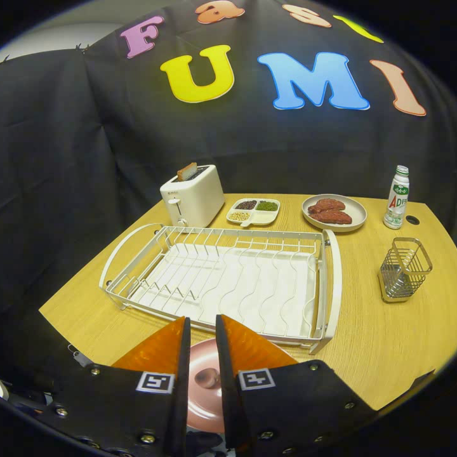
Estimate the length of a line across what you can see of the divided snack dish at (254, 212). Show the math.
Physical span ≈ 16.3 cm
Opposite edges: (227, 212), (278, 212)
Span in pixels = 278 - 227 = 51 px
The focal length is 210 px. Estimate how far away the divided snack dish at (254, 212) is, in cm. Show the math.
Distance from the camera = focal length * physical span / span in pixels = 210 * 16.3 / 51 = 67.1 cm
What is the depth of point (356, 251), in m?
0.386
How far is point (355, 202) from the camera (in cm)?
51.2
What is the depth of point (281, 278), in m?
0.375
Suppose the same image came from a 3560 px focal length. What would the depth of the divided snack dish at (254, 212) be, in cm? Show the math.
Distance from the camera = focal length * physical span / span in pixels = 3560 * 16.3 / 51 = 1137.8 cm
